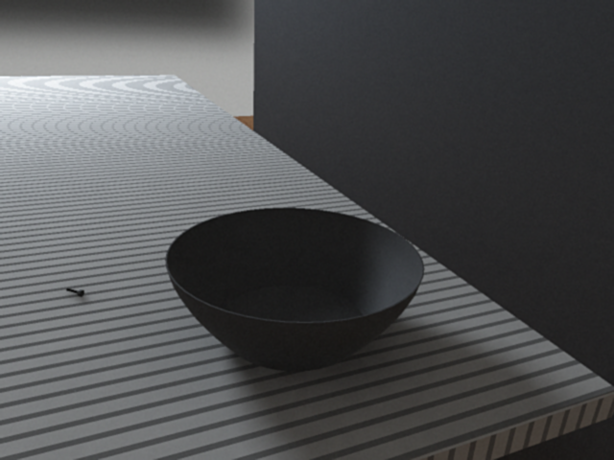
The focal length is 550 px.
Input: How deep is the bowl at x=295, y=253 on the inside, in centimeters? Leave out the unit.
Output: 7.0
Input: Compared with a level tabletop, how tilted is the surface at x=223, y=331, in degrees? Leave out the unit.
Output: 62
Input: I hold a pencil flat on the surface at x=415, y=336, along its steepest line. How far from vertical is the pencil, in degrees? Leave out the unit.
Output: 90
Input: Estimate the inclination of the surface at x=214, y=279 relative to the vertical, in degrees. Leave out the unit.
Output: 35
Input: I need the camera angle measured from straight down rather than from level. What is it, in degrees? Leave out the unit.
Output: 67
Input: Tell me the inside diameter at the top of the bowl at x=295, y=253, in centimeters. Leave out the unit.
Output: 21.6
